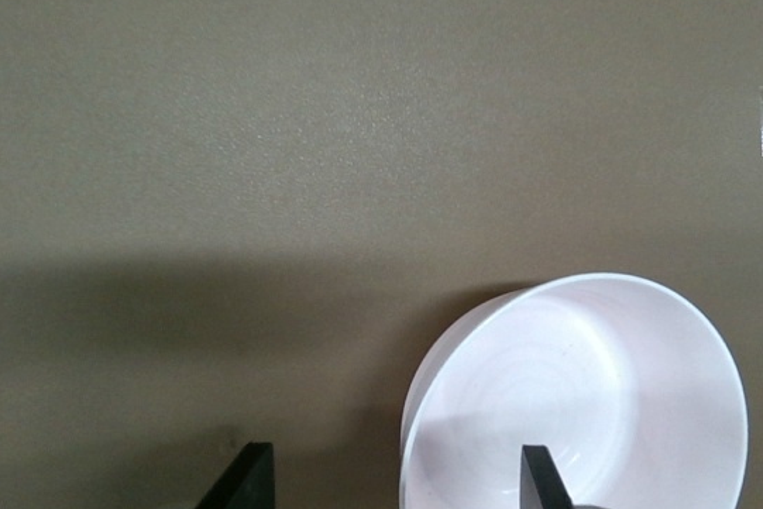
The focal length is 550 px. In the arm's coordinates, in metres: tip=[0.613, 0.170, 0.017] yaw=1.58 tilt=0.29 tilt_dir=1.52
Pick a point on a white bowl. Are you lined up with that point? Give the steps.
White bowl: pixel (601, 368)
Where the gripper would land: (397, 465)
Gap right in the picture ~ 0.087 m
Gap up in the picture ~ 0.013 m
Picture right, in the arm's axes = (cos(yaw), sin(yaw)) = (cos(1.58), sin(1.58)) = (-0.009, 1.000)
Picture up, in the arm's axes = (-sin(yaw), cos(yaw)) = (-1.000, -0.009)
Move = gap right * picture right + gap up * picture up = 0.087 * (-0.009, 1.000) + 0.013 * (-1.000, -0.009) = (-0.014, 0.087) m
Target = tip + move = (0.613, 0.170) + (-0.014, 0.087) = (0.599, 0.257) m
Length of the move = sqrt((-0.014)**2 + 0.087**2) = 0.088 m
Lined up (within 0.02 m)? 0.088 >= 0.02, so no
